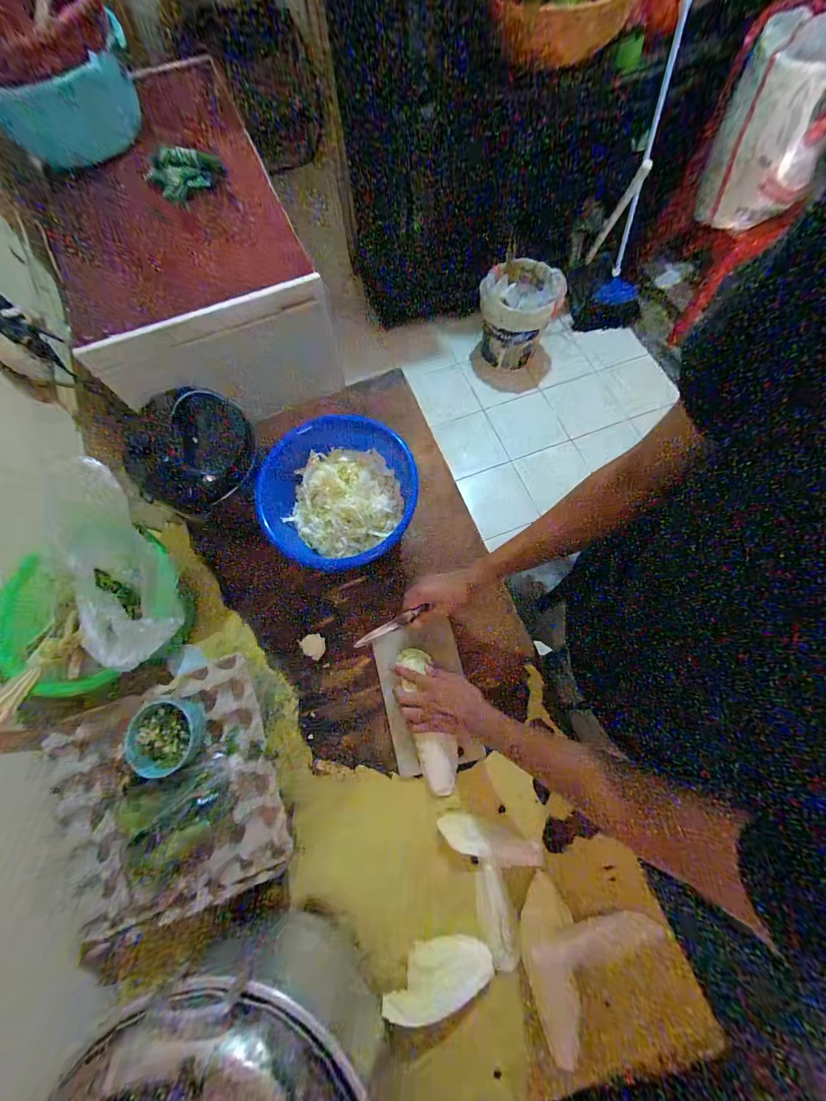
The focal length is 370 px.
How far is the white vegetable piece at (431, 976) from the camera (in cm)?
52.0
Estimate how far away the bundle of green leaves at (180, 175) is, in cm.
61.9
